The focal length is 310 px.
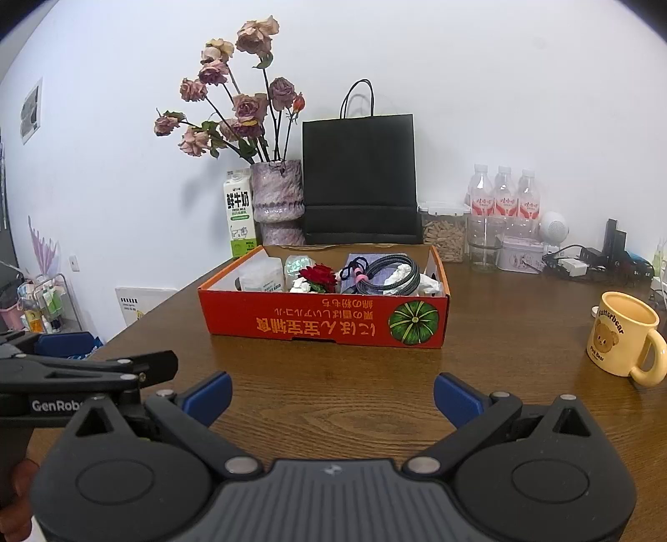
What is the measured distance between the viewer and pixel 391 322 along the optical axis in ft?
1.175

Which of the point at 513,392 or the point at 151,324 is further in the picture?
the point at 151,324

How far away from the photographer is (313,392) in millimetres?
311

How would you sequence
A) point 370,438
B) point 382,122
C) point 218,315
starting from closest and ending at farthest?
1. point 370,438
2. point 218,315
3. point 382,122

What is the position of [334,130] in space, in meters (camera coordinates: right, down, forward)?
(0.001, -0.373, 0.606)

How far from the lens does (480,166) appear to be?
0.610 meters

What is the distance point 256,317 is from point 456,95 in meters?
0.674

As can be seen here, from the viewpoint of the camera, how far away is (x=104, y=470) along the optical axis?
0.042 m

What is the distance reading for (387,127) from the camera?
1.860ft

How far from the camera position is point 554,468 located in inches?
1.76

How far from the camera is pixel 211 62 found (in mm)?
453

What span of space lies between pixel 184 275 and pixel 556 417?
1.129m

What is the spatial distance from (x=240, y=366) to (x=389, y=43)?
30.82 inches

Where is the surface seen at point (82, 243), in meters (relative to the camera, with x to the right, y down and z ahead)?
(-1.237, -0.283, 1.126)

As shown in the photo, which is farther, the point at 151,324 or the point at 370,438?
the point at 151,324

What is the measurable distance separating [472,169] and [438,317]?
50.7 cm

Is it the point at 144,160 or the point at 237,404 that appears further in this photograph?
the point at 144,160

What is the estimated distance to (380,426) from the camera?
0.262 metres

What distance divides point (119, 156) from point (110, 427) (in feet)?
4.149

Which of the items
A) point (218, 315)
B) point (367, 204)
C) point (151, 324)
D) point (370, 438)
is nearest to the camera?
point (370, 438)

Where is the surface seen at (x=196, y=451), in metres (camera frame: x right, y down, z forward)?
(-0.031, 0.034, 0.058)

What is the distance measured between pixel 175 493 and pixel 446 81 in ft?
2.713

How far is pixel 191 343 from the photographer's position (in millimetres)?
413
